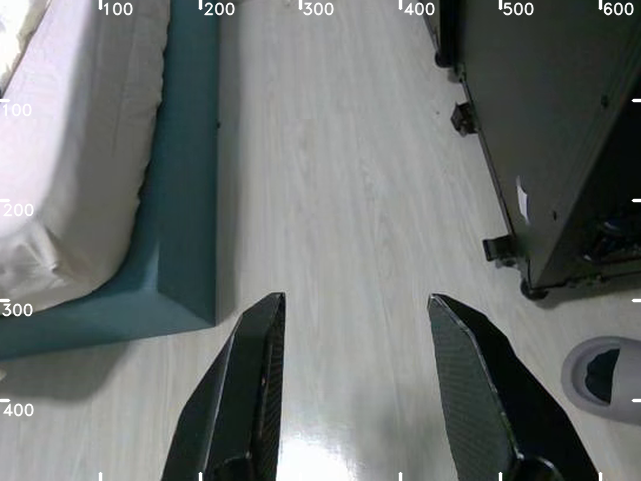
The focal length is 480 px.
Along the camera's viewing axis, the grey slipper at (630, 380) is 62.3 cm out.
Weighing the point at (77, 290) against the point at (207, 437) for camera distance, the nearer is the point at (207, 437).
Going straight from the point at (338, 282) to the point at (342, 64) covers 52.8 cm.
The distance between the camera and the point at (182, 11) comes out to 101.5 cm.
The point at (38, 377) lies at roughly 92.1 cm from the camera.
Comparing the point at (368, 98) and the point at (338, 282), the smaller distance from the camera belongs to the point at (338, 282).
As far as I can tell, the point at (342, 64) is 109.2 cm from the camera.
